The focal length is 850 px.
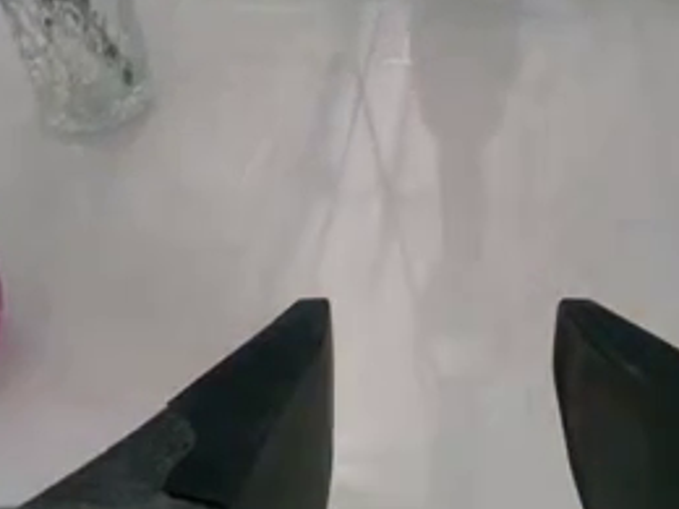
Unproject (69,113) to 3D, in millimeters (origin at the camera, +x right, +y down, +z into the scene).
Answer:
(-146, -76, 456)

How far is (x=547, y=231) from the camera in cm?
38.0

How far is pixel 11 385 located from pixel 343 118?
0.210 metres

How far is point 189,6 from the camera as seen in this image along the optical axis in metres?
0.548

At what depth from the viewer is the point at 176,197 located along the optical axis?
418mm

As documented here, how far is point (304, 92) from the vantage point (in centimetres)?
47.1

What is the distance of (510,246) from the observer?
0.375 m

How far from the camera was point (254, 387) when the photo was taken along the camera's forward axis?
80 mm

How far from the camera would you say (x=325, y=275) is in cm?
37.3

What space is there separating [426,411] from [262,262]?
107mm

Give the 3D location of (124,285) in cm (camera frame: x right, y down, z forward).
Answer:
(-9.5, 1.3, 38.0)

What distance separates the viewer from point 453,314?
13.88 inches

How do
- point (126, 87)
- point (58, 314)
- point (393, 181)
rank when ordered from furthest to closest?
point (126, 87) > point (393, 181) > point (58, 314)

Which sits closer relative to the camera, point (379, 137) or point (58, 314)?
point (58, 314)

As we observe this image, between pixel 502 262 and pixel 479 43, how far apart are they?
0.176m

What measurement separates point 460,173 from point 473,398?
12.9 centimetres

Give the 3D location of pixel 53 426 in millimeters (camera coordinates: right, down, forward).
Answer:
(-109, 65, 332)

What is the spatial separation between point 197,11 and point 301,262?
0.787 ft

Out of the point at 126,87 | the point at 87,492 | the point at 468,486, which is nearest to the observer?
the point at 87,492

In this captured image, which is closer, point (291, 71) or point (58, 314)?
point (58, 314)

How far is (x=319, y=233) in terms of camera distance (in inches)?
15.42

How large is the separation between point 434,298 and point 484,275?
0.081 feet

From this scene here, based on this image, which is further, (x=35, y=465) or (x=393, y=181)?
(x=393, y=181)
